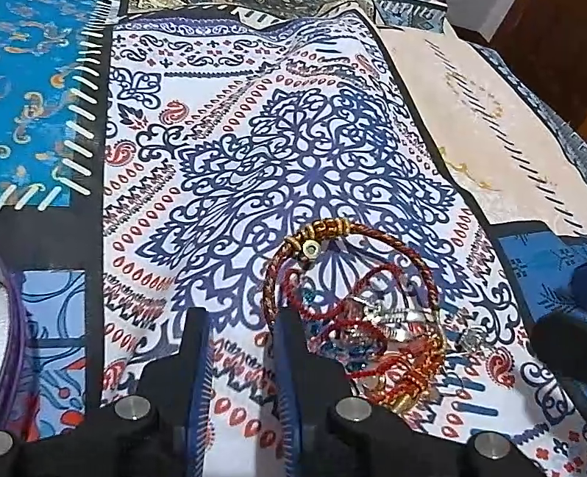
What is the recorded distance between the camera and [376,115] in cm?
20.0

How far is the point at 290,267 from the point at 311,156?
5.1 cm

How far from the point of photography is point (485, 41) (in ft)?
6.67

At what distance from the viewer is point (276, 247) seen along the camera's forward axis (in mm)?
143

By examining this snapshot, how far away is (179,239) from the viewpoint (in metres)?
0.17

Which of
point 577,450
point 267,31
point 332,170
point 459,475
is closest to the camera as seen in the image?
point 459,475

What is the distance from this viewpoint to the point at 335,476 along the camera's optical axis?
0.224 ft

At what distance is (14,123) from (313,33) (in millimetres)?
173

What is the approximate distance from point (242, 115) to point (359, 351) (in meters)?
0.13

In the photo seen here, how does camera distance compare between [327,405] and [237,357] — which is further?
[237,357]

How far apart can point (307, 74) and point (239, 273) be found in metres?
0.13

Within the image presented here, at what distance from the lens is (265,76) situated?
0.22 meters

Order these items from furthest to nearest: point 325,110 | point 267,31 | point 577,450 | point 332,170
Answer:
point 267,31, point 325,110, point 332,170, point 577,450

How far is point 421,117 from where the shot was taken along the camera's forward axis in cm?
23.0

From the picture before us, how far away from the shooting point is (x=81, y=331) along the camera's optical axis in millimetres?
144

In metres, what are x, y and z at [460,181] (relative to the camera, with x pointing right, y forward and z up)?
(0.080, 0.205, 0.026)

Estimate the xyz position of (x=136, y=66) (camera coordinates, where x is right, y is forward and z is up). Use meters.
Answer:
(-0.083, 0.220, 0.092)

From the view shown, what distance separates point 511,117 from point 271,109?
0.21 meters

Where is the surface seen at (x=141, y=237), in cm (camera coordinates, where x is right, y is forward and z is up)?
(-6.0, 17.2, 0.0)

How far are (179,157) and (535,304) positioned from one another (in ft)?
0.55

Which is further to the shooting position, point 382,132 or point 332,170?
point 382,132

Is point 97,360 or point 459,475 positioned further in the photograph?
point 97,360

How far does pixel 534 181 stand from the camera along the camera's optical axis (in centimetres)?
25.9
